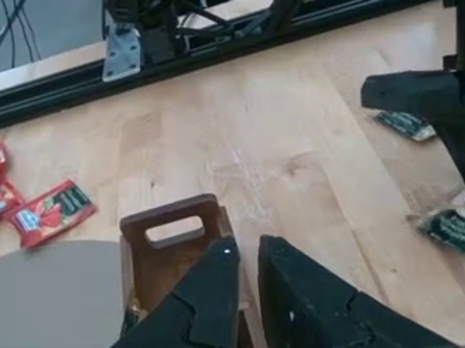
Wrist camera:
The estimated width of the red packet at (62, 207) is seven centimetres.
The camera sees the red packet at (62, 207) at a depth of forty-four centimetres.
